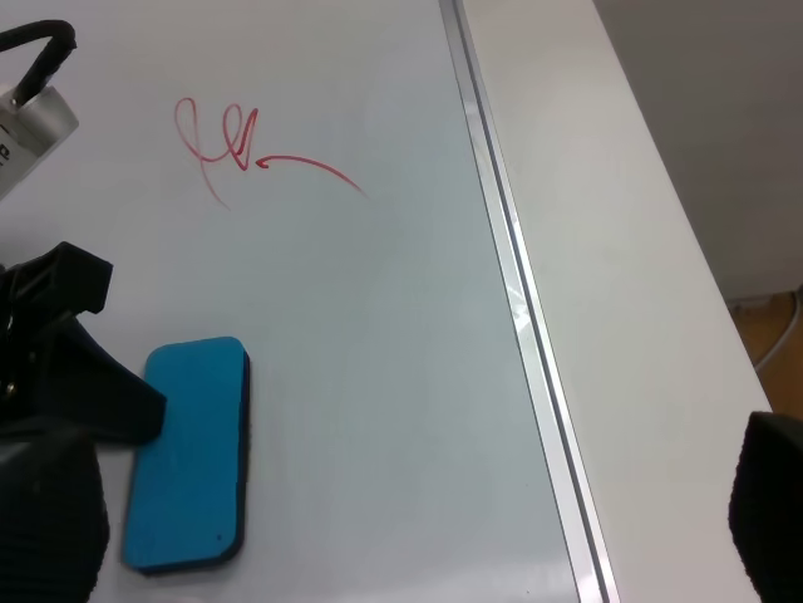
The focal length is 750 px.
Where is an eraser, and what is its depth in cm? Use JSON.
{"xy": [188, 455], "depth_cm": 38.7}
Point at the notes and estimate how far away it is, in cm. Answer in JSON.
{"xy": [252, 150], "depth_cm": 53.0}
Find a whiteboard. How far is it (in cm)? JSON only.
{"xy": [402, 314], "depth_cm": 45.2}
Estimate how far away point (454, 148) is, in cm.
53.3
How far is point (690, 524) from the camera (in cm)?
37.4
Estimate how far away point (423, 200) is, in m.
0.505
